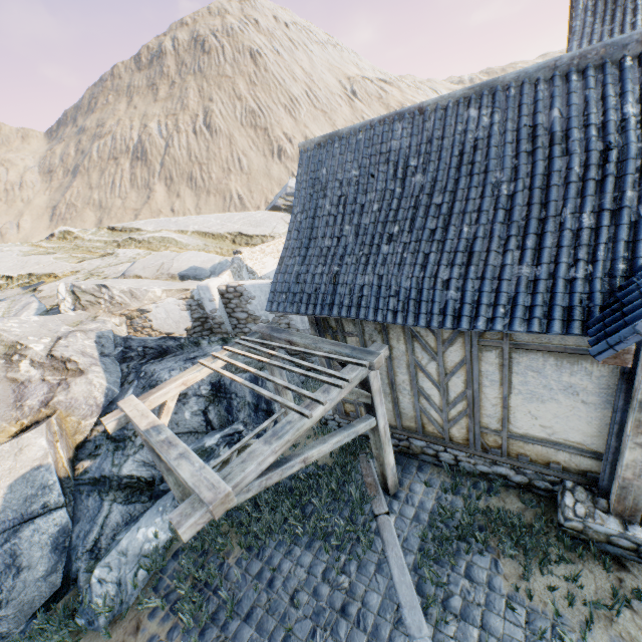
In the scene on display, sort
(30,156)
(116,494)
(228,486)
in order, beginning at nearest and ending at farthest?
(228,486) → (116,494) → (30,156)

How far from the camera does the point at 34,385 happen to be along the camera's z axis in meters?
8.26

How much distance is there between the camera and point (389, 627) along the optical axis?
173 inches

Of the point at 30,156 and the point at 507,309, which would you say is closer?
the point at 507,309

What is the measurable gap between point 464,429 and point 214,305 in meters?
8.90

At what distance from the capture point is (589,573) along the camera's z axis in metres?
4.44

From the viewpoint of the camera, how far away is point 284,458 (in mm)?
4141

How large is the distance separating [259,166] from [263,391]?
57.8 m

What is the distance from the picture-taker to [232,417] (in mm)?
8461

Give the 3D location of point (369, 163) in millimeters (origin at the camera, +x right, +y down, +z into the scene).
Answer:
(935, -3038, 6172)

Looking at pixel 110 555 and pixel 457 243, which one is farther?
pixel 110 555

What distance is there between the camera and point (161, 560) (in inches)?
229

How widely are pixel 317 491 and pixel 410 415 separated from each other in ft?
7.84

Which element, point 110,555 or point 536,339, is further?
point 110,555

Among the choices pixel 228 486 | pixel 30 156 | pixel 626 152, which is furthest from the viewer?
pixel 30 156

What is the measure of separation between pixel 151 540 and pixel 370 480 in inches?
172

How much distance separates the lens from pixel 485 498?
5.68 meters

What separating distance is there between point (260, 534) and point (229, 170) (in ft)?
192

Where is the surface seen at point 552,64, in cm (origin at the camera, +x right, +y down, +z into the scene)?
(333, -370, 463)

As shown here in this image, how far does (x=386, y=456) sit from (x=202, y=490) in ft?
11.4

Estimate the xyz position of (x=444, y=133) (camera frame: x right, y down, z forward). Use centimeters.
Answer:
(208, -314, 539)

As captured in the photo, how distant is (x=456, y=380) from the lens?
5.56 metres

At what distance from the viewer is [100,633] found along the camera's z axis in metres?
4.92
